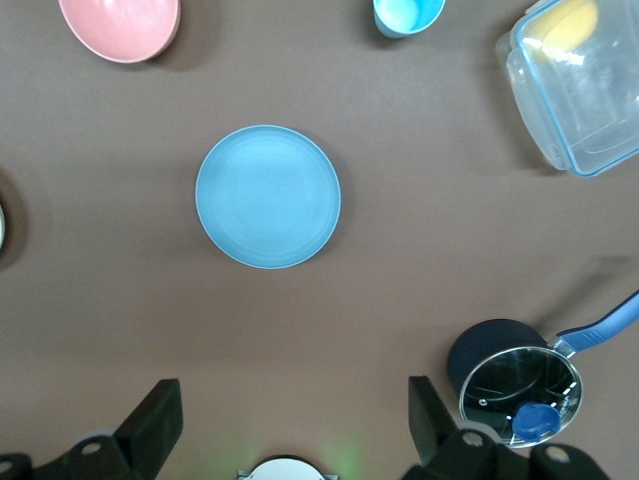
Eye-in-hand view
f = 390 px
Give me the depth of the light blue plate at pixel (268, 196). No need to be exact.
55 cm

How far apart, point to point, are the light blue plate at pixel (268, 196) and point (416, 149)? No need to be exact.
22 cm

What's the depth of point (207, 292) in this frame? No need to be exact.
59 cm

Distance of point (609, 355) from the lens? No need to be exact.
61 cm

